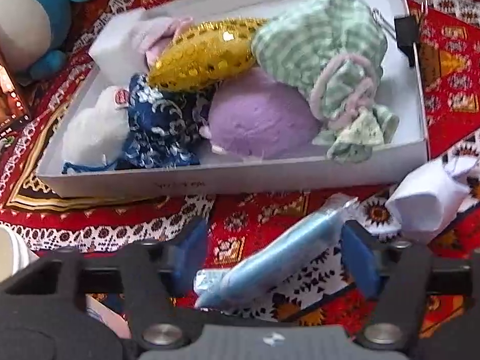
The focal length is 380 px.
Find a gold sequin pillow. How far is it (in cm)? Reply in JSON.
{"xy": [203, 54], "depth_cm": 22.8}
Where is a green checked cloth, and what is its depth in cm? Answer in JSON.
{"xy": [320, 44], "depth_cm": 20.0}
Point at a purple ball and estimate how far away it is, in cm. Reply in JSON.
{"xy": [258, 120], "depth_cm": 21.8}
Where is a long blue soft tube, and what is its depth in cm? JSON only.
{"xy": [273, 258], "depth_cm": 15.9}
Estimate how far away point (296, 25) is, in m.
0.20
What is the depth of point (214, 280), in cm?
16.0
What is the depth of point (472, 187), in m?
0.18
